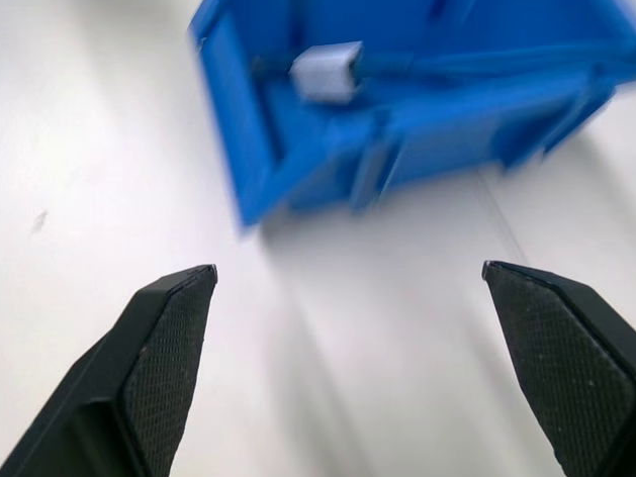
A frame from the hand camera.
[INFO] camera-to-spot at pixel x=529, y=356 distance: 8.3cm
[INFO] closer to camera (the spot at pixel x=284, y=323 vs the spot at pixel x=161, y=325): the spot at pixel x=161, y=325
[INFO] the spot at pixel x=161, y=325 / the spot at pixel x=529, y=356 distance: 7.3cm
